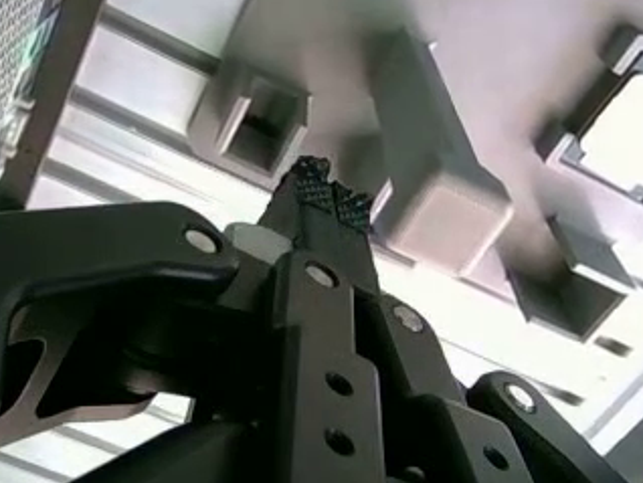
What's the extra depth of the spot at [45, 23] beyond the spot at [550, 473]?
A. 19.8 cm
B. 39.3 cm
A. 19.8 cm
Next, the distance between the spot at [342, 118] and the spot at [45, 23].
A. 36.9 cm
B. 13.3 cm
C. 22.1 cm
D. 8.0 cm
B. 13.3 cm
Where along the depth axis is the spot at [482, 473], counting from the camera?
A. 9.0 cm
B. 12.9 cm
A. 9.0 cm
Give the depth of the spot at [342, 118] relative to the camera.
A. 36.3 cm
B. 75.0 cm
A. 36.3 cm
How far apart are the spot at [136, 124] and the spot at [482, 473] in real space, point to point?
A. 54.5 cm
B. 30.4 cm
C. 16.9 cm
B. 30.4 cm
